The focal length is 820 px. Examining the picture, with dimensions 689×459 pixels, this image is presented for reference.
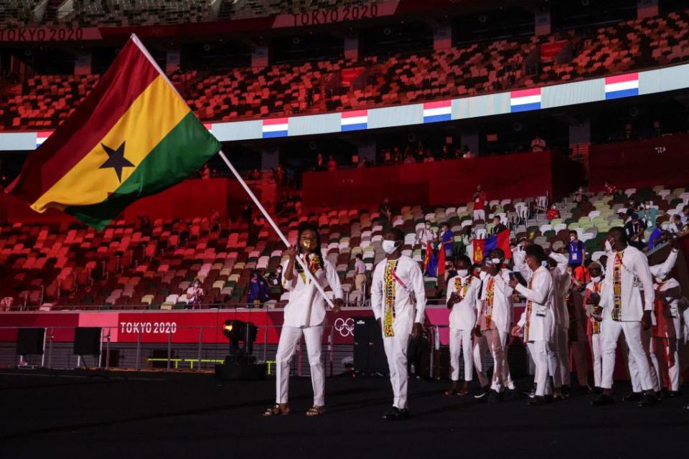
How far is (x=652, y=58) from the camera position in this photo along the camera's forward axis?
27.0m

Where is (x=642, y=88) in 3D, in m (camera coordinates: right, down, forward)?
(9.53, -4.51, 26.36)

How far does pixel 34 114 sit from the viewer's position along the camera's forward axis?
1387 inches

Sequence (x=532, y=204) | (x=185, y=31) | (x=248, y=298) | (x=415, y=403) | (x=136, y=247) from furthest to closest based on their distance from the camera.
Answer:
(x=185, y=31) → (x=136, y=247) → (x=532, y=204) → (x=248, y=298) → (x=415, y=403)

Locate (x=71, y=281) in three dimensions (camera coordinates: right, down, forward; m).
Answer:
(-8.96, 1.71, 27.06)

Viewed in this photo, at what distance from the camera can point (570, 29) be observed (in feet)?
107

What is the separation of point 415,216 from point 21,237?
15.8 m

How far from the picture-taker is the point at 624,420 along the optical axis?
7.58 metres

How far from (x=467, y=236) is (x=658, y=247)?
8226 mm

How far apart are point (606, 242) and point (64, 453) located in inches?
279

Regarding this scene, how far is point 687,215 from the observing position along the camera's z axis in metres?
18.6

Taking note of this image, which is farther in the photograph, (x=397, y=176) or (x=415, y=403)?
(x=397, y=176)

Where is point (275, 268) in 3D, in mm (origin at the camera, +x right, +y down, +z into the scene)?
(-2121, 1198, 25266)

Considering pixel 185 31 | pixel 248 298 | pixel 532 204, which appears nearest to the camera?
pixel 248 298

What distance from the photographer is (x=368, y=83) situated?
33062mm

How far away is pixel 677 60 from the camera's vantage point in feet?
85.6

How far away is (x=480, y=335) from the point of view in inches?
439

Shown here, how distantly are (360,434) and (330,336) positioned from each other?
35.1ft

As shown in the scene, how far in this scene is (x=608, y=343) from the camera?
918cm

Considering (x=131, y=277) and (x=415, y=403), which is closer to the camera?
(x=415, y=403)

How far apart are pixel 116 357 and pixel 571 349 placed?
45.9 ft

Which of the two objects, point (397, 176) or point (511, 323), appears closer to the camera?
point (511, 323)

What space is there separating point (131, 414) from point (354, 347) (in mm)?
8397
